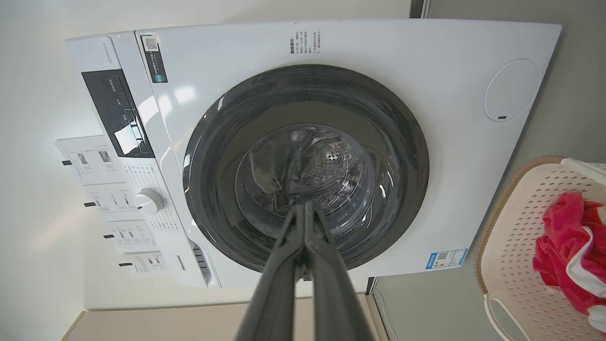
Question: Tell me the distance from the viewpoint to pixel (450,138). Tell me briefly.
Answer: In camera coordinates, pixel (450,138) has a depth of 0.452 m.

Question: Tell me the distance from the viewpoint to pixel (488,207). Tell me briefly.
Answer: In camera coordinates, pixel (488,207) has a depth of 0.554 m.

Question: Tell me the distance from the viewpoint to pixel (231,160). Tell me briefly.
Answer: In camera coordinates, pixel (231,160) has a depth of 0.448 m.

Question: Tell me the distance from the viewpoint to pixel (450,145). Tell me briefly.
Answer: In camera coordinates, pixel (450,145) has a depth of 0.460 m.

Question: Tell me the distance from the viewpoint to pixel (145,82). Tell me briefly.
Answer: In camera coordinates, pixel (145,82) has a depth of 0.356 m.

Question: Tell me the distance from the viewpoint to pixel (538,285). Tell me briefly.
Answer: In camera coordinates, pixel (538,285) has a depth of 0.409 m.

